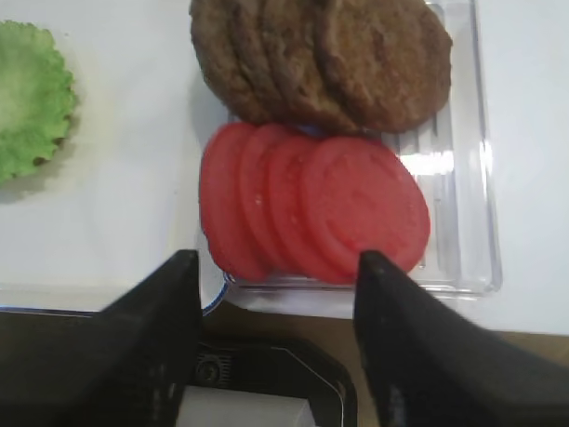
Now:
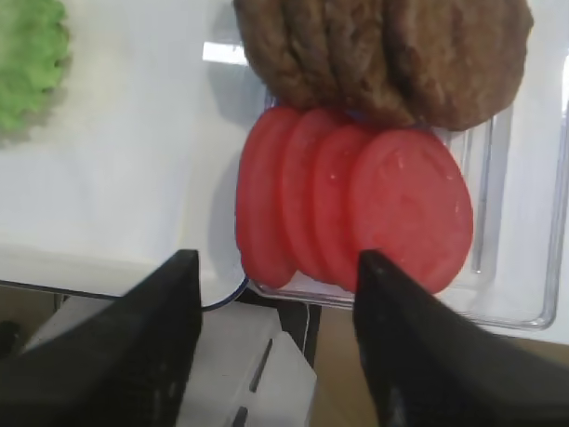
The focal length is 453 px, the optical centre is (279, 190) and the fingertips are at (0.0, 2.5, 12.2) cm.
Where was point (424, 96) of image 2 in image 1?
[354, 99]
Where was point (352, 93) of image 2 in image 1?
[294, 100]
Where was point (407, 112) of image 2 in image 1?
[348, 118]
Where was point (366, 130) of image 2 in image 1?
[317, 139]
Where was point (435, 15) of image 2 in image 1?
[356, 35]
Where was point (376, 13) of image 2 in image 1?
[306, 37]
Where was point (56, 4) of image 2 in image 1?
[65, 72]
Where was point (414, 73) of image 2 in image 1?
[342, 79]
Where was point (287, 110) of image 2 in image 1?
[244, 124]
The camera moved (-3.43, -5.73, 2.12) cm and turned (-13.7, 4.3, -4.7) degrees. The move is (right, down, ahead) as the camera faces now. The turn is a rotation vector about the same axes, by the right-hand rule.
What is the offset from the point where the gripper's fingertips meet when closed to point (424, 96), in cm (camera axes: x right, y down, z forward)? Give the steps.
Match in image 1: (354, 99)
Lens distortion: small
Without the rotation = (354, 99) rotated by (13.7, -4.3, 4.7) degrees = (336, -14)
Parallax in y = -14 − 96 = -110 px
Pixels from centre = -14 − 190 = -204 px
Depth = (focal length × move down − pixels from centre × move ahead) ÷ parallax = (453 × (-5.73) − (-204) × 2.12) ÷ (-110) = (-2595.69 − (-432.48)) ÷ (-110) = -2163.21 ÷ (-110) = 19.7 cm
Right of the camera = (x − centre x) × depth ÷ focal length = (424 − 279) × 19.7 ÷ 453 = 6.3 cm
Down from the camera = (y − centre y) × depth ÷ focal length = (96 − 190) × 19.7 ÷ 453 = -4.1 cm
From the fingertips = (right, down, depth) − fingertips = (6.3, -4.1, 19.7) − (0.0, 2.5, 12.2) = (6.3, -6.6, 7.5) cm
Is that point where the fingertips would close? no
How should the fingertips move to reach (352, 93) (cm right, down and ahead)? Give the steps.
Match in image 1: (294, 100)
Lens distortion: small
Without the rotation = (294, 100) rotated by (13.7, -4.3, 4.7) degrees = (272, -20)
Parallax in y = -20 − 93 = -113 px
Pixels from centre = -20 − 190 = -210 px
Depth = (focal length × move down − pixels from centre × move ahead) ÷ parallax = (453 × (-5.73) − (-210) × 2.12) ÷ (-113) = (-2595.69 − (-445.2)) ÷ (-113) = -2150.49 ÷ (-113) = 19.0 cm
Right of the camera = (x − centre x) × depth ÷ focal length = (352 − 279) × 19.0 ÷ 453 = 3.1 cm
Down from the camera = (y − centre y) × depth ÷ focal length = (93 − 190) × 19.0 ÷ 453 = -4.1 cm
From the fingertips = (right, down, depth) − fingertips = (3.1, -4.1, 19.0) − (0.0, 2.5, 12.2) = (3.1, -6.6, 6.8) cm
Is that point where the fingertips would close? no
